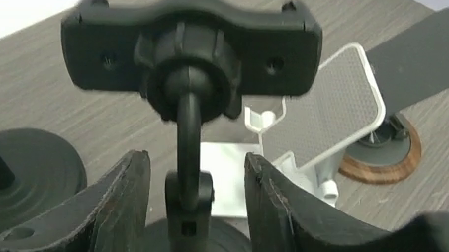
Someone wants to drag the black stand at [25, 170] to the white stand at [305, 142]. Do they drag it right or left in the picture? right
Is 10 centimeters forward too far, in the sense that the gripper's fingertips would go past the black stand at [25, 170]? yes
